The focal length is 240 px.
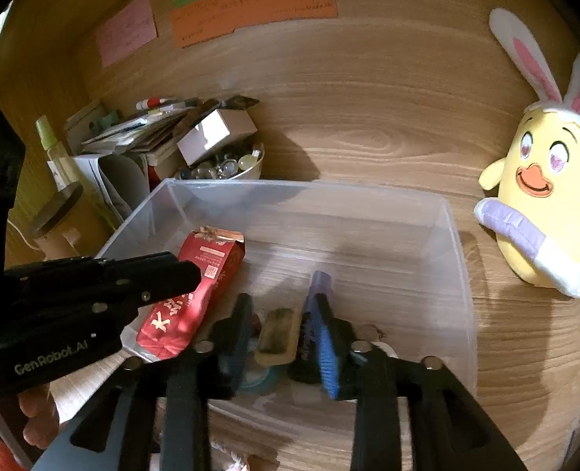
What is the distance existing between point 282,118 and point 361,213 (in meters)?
0.17

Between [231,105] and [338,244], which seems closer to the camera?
[338,244]

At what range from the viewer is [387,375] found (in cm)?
6.0

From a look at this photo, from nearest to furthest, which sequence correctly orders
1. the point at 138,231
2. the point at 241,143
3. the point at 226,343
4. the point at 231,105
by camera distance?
the point at 226,343 → the point at 138,231 → the point at 231,105 → the point at 241,143

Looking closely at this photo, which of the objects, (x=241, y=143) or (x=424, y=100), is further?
(x=241, y=143)

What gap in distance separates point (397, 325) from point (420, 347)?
0.087 feet

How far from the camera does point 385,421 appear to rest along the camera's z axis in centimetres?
4.3

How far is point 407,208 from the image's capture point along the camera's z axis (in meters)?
0.17

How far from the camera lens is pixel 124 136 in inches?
7.74

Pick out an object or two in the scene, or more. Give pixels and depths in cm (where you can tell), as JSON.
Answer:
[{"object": "yellow bunny-eared plush", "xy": [537, 210]}, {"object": "torn red packet", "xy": [194, 295]}, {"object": "clear plastic bin", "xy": [452, 233]}, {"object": "purple tube", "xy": [319, 282], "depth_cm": 18.0}]

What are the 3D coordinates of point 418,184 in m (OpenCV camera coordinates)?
(0.167, -0.067, 0.276)

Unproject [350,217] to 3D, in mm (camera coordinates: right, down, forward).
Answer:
(49, -15, 189)

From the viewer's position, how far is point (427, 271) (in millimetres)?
171

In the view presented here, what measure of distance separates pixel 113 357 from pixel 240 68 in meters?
0.35

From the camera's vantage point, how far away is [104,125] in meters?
0.30

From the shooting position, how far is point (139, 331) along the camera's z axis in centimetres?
17.5

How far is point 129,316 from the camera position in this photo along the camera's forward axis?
80mm

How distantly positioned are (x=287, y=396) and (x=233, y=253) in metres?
0.13
